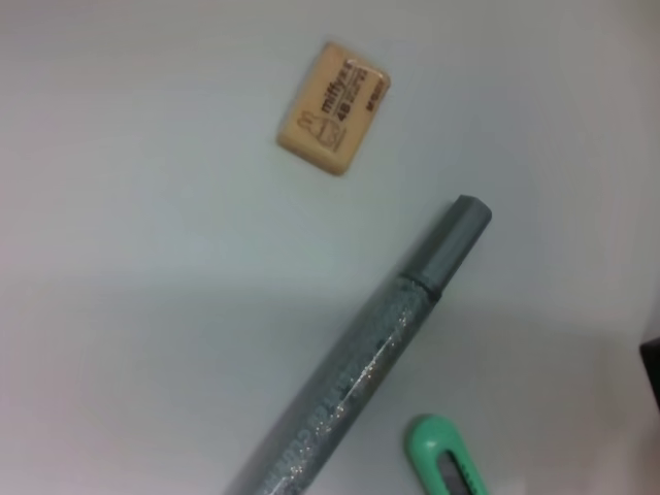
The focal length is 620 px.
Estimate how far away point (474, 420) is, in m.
0.190
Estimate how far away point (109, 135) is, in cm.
17.2
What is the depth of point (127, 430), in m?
0.165
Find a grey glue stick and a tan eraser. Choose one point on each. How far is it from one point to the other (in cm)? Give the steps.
Grey glue stick: pixel (361, 361), depth ≈ 17.0 cm
Tan eraser: pixel (333, 106), depth ≈ 17.8 cm
Difference in the image plane ≈ 7.2 cm
Depth difference = 17.8 − 17.0 = 0.8 cm
Straight-line distance = √(difference in the image plane² + depth difference²) = √(7.2² + 0.8²) = 7.2 cm
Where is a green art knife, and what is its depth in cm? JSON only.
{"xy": [446, 462], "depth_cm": 17.8}
